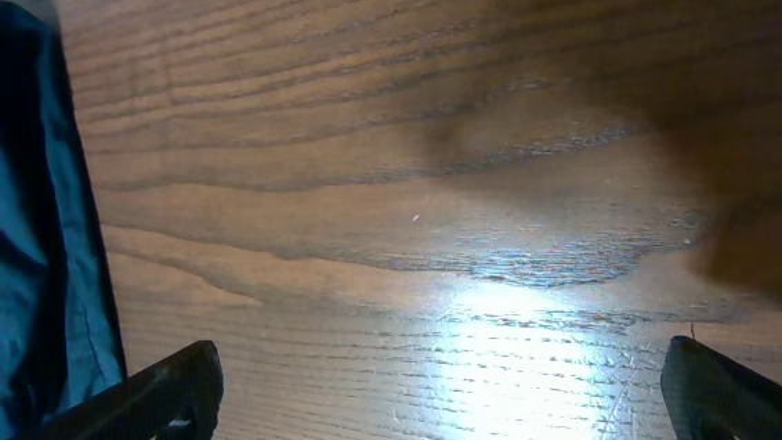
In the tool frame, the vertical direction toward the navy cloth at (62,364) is down.
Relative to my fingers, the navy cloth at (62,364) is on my left.
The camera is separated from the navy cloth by 25.4 cm.
